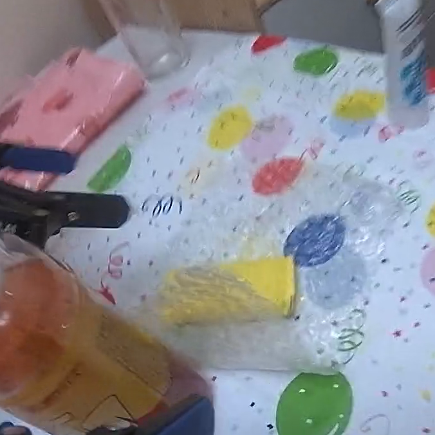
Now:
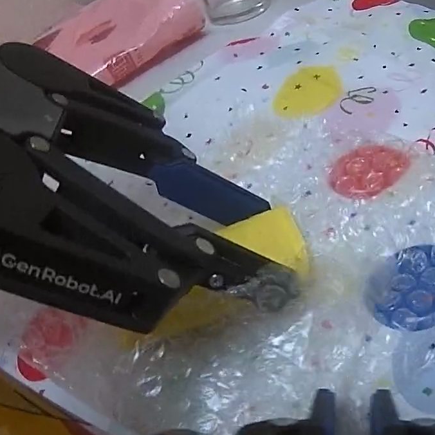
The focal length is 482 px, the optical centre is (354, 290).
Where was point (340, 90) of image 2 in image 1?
[251, 123]
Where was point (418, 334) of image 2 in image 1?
[317, 268]
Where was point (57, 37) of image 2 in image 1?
[22, 106]
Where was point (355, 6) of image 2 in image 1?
[253, 50]
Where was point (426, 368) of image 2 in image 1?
[324, 285]
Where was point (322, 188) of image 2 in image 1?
[249, 193]
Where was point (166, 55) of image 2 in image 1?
[120, 113]
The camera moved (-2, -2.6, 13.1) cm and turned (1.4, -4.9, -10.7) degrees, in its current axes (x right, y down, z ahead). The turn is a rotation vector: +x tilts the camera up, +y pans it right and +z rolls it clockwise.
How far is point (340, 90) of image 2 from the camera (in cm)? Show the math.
Same point in image 1: (251, 123)
Lens distortion: too large to triangulate
Depth: about 27.3 cm
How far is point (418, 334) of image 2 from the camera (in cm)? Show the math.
Same point in image 1: (317, 268)
Lens distortion: small
With the camera's turn undone = (317, 268) rotated by (-1.4, 4.9, 10.7) degrees = (362, 277)
Disparity in y = 277 - 334 = -57 px
Pixels from centre = 277 - 290 = -13 px
Depth = (focal length * move down - pixels from centre * move ahead) / disparity = (482 * (-2.6) - (-13) * 13.1) / (-57) = (-1253.2 - (-170.3)) / (-57) = -1082.9 / (-57) = 19.0 cm
